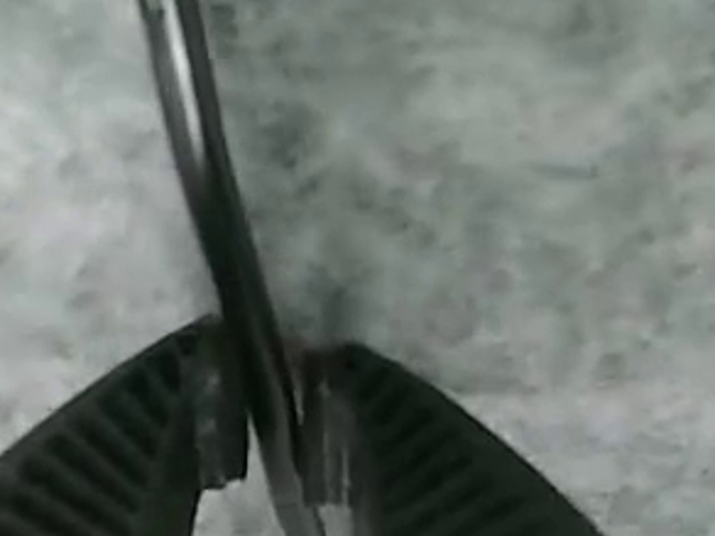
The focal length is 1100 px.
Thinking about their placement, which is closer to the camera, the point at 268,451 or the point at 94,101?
the point at 94,101

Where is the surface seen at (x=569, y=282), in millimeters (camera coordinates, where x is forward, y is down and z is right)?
(110, 1, 21)

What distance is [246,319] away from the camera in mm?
110

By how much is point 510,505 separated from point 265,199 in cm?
3.6

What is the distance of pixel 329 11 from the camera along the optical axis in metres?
0.093

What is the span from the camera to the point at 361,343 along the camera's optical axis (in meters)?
0.115

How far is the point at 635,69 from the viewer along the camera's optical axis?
0.312 feet

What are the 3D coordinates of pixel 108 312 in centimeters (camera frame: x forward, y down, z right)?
(11.5, 0.5, -2.6)

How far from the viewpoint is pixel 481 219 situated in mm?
106

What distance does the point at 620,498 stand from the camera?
12.8 cm

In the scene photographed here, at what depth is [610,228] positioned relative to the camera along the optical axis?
10.6cm

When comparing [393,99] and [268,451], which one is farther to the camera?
[268,451]

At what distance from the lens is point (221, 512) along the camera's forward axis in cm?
13.2

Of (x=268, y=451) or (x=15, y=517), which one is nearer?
(x=15, y=517)

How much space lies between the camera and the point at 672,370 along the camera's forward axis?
0.116m

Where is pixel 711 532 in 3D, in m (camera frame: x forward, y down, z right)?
(0.131, 0.030, 0.041)

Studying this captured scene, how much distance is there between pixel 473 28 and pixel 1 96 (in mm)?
43

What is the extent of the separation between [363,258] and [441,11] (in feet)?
0.090

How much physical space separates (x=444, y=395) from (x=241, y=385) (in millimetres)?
21

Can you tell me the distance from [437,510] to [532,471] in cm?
1.0
